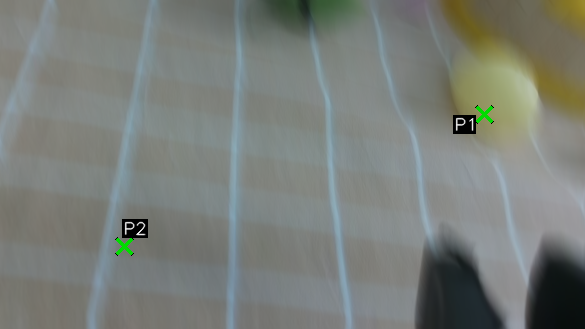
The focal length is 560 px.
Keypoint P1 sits 13 inches from the camera.
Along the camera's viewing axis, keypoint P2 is 8 inches out.
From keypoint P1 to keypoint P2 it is 9 inches.
